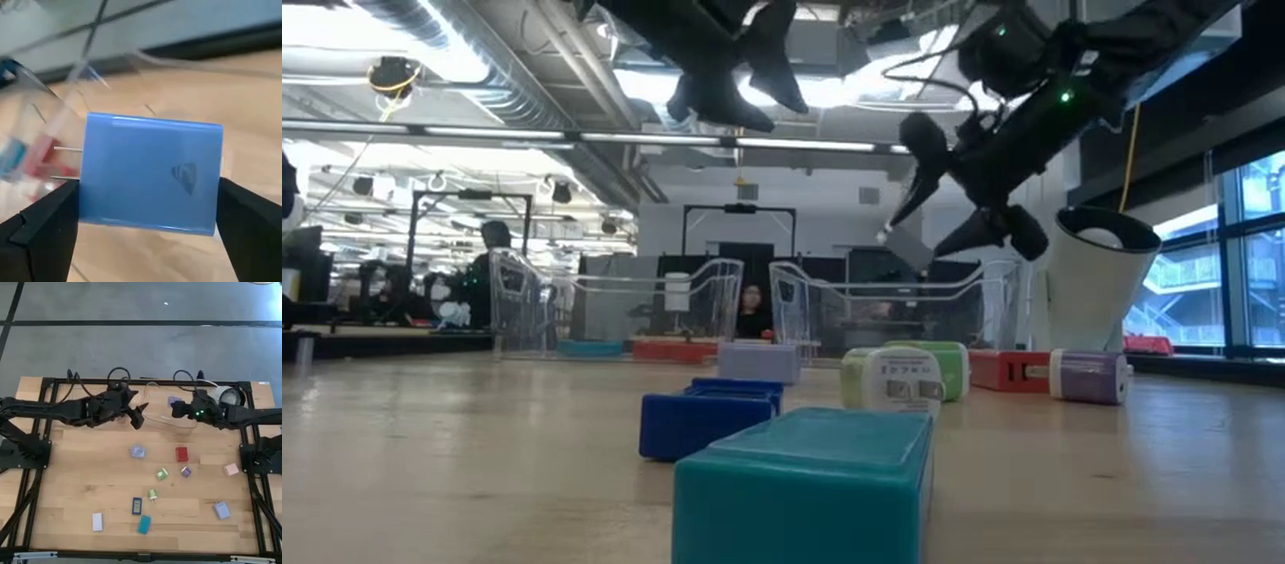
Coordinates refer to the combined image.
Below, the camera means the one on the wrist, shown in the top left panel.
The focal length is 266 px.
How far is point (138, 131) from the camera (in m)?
0.10
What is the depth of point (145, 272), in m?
0.24
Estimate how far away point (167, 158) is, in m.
0.10
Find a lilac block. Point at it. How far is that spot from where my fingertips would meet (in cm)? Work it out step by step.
Where the fingertips would meet: pixel (150, 190), depth ≈ 10.9 cm
Lilac block: pixel (149, 176), depth ≈ 10.3 cm
Forward = object depth - fingertip depth = 10.3 - 10.9 = -0.6 cm
Right of the fingertips ≈ -0.1 cm
Down from the fingertips ≈ -0.6 cm
Straight-line distance = √(forward² + right² + down²) = √((-0.6)² + (-0.1)² + (-0.6)²) = 0.9 cm
